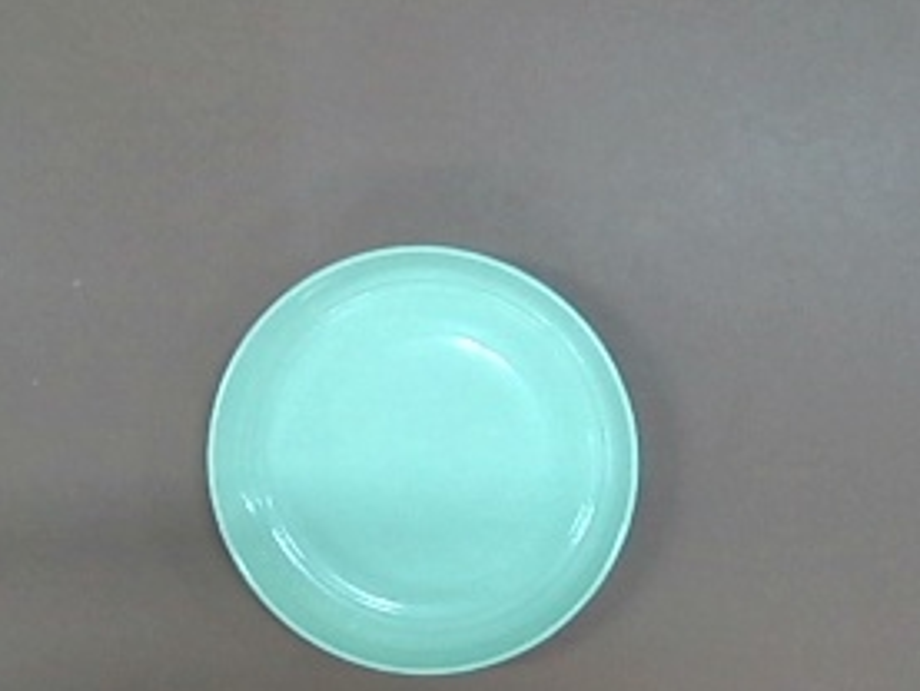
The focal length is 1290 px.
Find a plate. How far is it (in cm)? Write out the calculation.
Location: (426, 420)
Edges: (210, 460), (636, 460)
Apparent size = 636 - 210 = 426 px
Real size ≈ 19.7 cm
Distance = focal length · real size / apparent size = 1290 · 19.7 / 426 = 59.7 cm
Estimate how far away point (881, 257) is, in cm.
59.5
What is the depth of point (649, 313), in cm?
60.3
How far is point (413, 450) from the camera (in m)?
0.613
